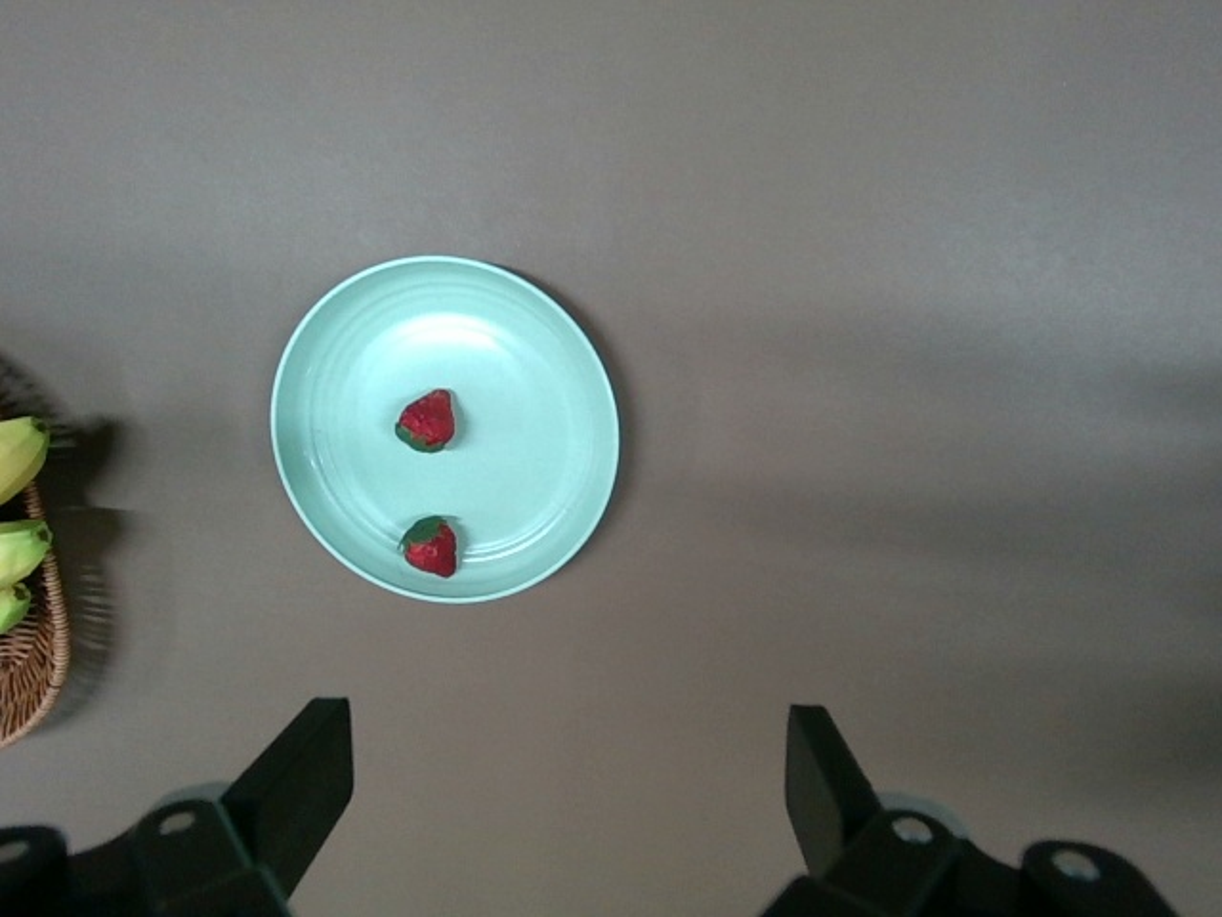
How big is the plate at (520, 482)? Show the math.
Actual size ≈ 19.8 cm
Endpoints: (272, 428), (617, 428)
Apparent size = 617 - 272 = 345 px
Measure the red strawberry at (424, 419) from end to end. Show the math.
Actual size ≈ 3.1 cm
Endpoints: (424, 396), (424, 451)
Apparent size = 451 - 396 = 55 px
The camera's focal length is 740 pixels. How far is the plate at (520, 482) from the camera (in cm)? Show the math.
Depth = focal length · actual size / apparent size = 740 · 19.8 / 345 = 42.5 cm
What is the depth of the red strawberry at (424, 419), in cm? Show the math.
Depth = focal length · actual size / apparent size = 740 · 3.1 / 55 = 41.7 cm
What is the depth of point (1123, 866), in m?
0.096
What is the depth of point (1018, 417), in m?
0.418
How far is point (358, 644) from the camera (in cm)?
47.8
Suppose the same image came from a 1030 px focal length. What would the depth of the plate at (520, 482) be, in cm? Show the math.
Depth = focal length · actual size / apparent size = 1030 · 19.8 / 345 = 59.1 cm
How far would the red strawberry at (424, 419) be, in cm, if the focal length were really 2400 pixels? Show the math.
Depth = focal length · actual size / apparent size = 2400 · 3.1 / 55 = 135.3 cm
